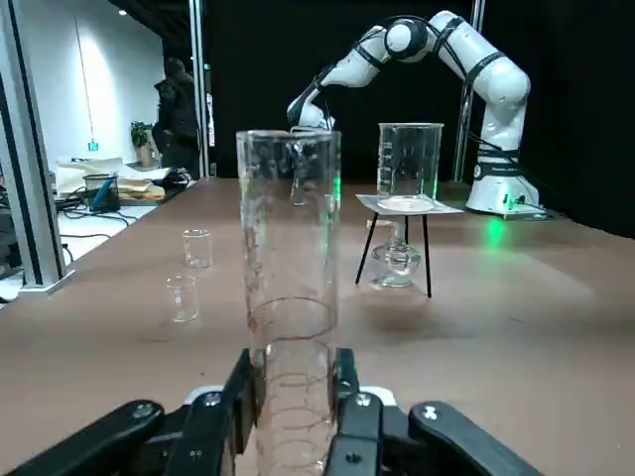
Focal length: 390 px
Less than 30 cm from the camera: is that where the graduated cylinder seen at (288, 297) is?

Yes

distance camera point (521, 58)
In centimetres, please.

Roughly 126.6 cm.

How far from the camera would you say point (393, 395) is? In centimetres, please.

About 36.0 cm.

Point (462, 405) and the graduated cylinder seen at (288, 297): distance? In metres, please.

Best guess: 0.302 m.

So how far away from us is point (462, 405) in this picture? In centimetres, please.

It's 35.2 cm away.

